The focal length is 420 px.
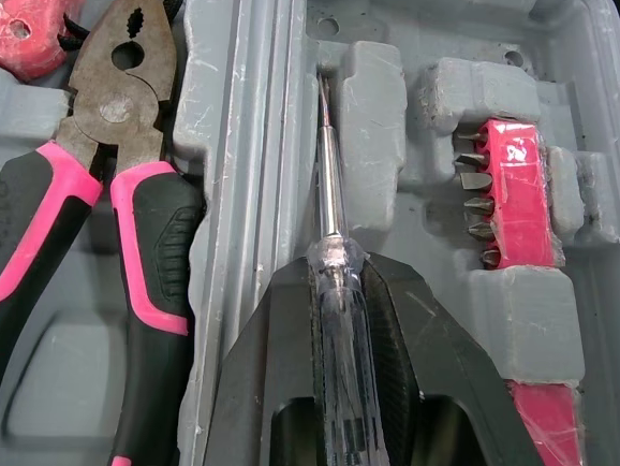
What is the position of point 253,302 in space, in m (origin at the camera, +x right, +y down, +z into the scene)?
(-0.013, 0.016, 0.098)

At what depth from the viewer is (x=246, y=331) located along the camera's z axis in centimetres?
7.7

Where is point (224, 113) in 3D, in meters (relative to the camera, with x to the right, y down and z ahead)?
(-0.022, -0.031, 0.110)

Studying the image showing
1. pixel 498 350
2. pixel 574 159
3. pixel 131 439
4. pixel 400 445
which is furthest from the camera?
pixel 574 159

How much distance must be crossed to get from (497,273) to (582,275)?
0.037 metres

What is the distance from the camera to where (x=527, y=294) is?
111 mm

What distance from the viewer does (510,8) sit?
147 millimetres

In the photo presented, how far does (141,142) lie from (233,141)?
0.93 inches

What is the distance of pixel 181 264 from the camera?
0.099m

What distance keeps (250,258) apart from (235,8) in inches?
2.94

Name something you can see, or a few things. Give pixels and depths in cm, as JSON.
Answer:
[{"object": "thin metal shaft", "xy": [329, 218], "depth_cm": 10.5}]

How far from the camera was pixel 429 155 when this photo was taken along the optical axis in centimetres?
12.6

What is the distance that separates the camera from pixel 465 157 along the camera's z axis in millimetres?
125

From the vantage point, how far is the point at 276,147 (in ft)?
0.369

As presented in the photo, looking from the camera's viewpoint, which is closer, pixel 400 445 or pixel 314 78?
pixel 400 445

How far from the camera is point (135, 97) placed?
0.109m

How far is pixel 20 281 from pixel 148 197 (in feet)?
0.110

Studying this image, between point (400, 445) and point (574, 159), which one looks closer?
point (400, 445)
